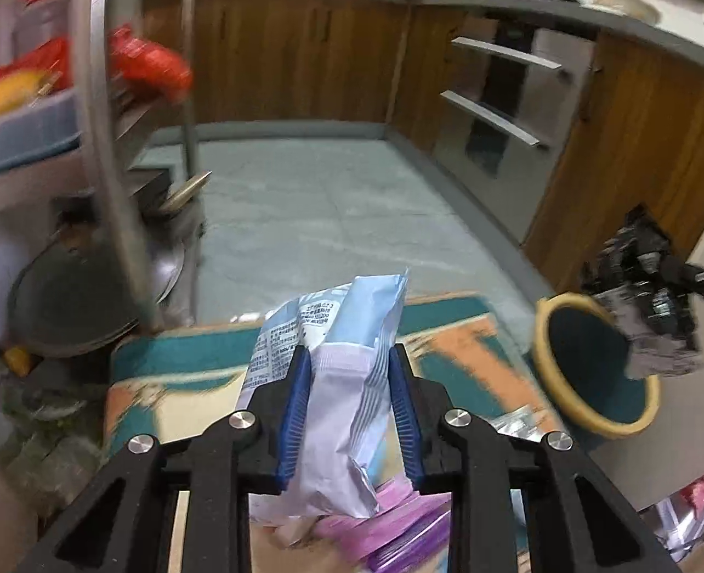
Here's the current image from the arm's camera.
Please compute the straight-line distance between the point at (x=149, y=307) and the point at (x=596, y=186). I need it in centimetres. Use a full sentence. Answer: Measured point to point, the point at (x=149, y=307) and the point at (x=596, y=186) are 85.2 centimetres apart.
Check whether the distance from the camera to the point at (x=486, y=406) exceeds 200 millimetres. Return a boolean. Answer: True
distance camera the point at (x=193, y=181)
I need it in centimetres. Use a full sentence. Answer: The point at (x=193, y=181) has a depth from the camera of 66.5 centimetres.
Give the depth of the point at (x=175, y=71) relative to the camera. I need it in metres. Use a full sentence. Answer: From where the picture was taken, the point at (x=175, y=71) is about 0.350 metres away.
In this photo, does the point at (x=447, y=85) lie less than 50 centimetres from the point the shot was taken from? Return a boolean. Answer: False
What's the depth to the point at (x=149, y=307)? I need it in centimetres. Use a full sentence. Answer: The z-distance from the camera to the point at (x=149, y=307) is 34.0 centimetres.
